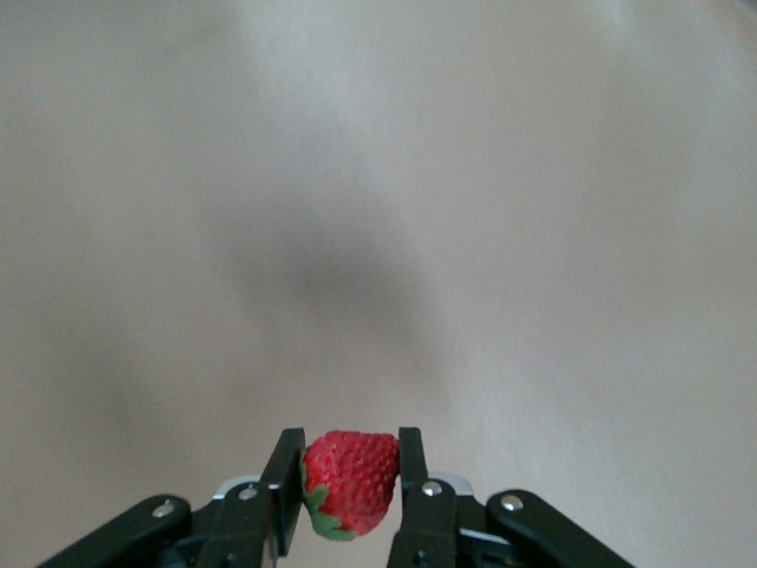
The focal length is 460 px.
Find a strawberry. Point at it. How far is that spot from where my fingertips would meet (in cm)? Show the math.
Where the fingertips would meet: at (351, 452), depth ≈ 16.4 cm
Strawberry: at (350, 468), depth ≈ 13.5 cm
Forward = object depth − fingertip depth = 13.5 − 16.4 = -2.9 cm
Right of the fingertips ≈ 0.2 cm
Down from the fingertips ≈ -0.6 cm
Total distance = √(forward² + right² + down²) = √((-2.9)² + 0.2² + (-0.6)²) = 3.0 cm
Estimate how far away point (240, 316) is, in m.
0.299
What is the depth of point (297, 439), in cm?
15.1
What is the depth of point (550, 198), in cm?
29.1
